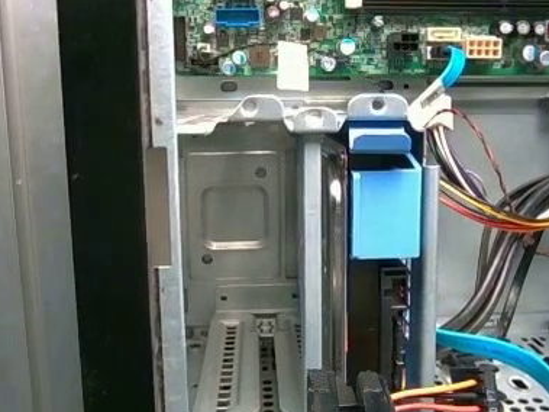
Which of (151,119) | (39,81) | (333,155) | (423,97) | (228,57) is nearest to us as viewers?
(151,119)

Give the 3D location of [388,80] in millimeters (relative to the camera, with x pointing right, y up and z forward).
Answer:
(63, 69, 309)

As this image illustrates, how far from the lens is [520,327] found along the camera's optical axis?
1.117 ft

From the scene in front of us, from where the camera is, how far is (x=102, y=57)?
0.140 metres

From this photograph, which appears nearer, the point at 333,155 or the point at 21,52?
the point at 333,155

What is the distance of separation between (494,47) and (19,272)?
0.949 feet

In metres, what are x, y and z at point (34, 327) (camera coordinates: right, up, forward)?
(-0.139, -0.070, 0.340)

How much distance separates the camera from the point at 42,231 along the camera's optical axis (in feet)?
1.083

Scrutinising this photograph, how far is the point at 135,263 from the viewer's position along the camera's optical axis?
150 mm

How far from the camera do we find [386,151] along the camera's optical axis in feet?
0.520

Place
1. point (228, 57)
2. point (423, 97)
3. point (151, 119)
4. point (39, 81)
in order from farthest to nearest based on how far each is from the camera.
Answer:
point (39, 81), point (228, 57), point (423, 97), point (151, 119)

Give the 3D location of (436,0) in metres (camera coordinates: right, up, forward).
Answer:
(0.084, 0.106, 0.287)

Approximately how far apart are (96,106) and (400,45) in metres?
0.188

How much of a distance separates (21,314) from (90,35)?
24.6 cm

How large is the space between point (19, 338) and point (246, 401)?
174 mm

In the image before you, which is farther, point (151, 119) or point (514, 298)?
point (514, 298)

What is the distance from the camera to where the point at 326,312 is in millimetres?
183

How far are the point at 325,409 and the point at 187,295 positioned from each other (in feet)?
0.667

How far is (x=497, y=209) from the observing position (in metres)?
0.267

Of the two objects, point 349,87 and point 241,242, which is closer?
point 349,87

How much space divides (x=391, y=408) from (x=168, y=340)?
6.4cm

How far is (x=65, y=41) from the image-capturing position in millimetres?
139

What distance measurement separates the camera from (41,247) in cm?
33.2
